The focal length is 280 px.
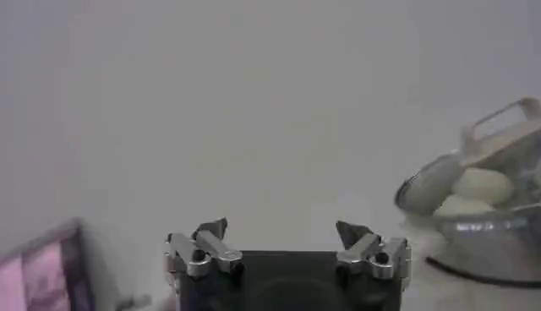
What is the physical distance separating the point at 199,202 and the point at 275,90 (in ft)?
1.028

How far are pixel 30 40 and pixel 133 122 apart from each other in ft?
0.993

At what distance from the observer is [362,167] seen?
623 millimetres

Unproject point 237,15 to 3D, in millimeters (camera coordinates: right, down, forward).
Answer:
(-77, -323, 625)

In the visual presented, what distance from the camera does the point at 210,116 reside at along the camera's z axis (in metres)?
0.644

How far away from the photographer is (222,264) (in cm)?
12.9

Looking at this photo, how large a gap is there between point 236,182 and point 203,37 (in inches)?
13.41

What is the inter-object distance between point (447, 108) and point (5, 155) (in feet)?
3.397

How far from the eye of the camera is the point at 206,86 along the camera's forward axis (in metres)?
0.641

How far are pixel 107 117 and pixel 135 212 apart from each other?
0.234 metres

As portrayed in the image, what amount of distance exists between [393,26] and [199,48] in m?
0.425

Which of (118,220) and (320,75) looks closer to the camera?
(320,75)

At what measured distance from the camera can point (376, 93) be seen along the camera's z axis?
60.3cm

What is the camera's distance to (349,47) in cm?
59.3

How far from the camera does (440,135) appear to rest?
1.968 feet

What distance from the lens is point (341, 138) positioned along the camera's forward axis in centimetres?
62.0

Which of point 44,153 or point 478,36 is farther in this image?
point 44,153

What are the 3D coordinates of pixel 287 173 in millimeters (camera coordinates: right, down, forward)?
(38, 33, 638)

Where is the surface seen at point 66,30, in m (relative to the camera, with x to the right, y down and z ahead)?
(-0.473, -0.296, 0.639)

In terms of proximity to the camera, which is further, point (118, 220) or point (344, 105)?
point (118, 220)

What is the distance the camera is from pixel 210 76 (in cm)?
63.9
